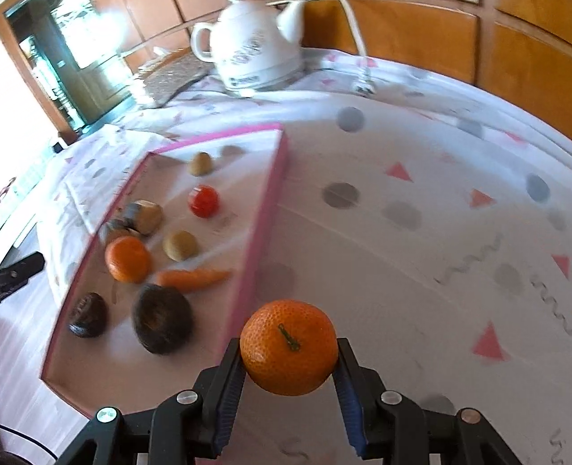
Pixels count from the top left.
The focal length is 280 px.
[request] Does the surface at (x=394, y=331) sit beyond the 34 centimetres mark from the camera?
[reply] No
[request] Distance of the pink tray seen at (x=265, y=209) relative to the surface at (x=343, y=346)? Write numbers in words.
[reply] Fourteen centimetres
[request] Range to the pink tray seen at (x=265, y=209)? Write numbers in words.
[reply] Twenty-two centimetres
